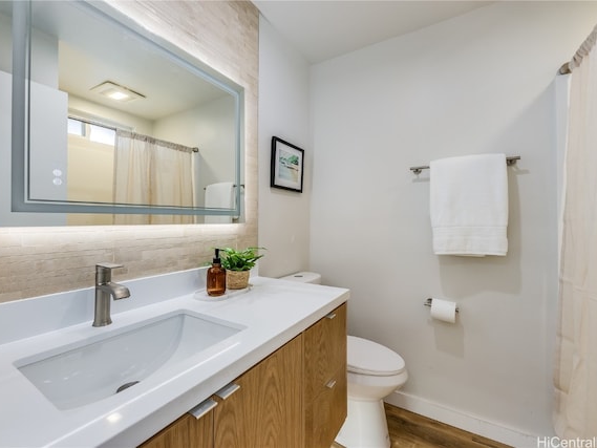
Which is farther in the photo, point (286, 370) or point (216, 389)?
point (286, 370)

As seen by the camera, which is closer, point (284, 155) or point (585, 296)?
point (585, 296)

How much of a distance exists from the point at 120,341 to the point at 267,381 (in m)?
0.43

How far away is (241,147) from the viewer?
1403 mm

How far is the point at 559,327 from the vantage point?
1.31m

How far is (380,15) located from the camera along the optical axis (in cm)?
159

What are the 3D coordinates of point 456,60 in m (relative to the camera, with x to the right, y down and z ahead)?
(0.90, -0.94, 1.62)

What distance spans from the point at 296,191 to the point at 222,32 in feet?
3.15

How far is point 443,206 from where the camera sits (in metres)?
1.54

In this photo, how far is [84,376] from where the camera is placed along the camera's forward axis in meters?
0.67

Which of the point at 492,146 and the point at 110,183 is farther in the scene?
the point at 492,146

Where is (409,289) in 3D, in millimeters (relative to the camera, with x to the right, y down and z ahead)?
(677, 399, 1727)

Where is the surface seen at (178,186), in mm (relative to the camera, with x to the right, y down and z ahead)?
(-491, -154, 1111)

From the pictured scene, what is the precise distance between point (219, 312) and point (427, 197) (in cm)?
137

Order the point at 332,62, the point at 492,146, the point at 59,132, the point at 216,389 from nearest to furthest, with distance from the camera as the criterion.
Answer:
the point at 216,389, the point at 59,132, the point at 492,146, the point at 332,62

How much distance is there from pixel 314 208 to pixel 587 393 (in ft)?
5.14

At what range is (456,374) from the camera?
1.60 m

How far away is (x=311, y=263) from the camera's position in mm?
2082

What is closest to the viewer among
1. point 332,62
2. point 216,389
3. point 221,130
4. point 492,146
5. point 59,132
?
point 216,389

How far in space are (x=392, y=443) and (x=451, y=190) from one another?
4.48ft

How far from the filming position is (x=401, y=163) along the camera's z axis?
5.78 ft

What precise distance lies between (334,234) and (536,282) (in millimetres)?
1109

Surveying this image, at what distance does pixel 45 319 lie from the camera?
2.33ft
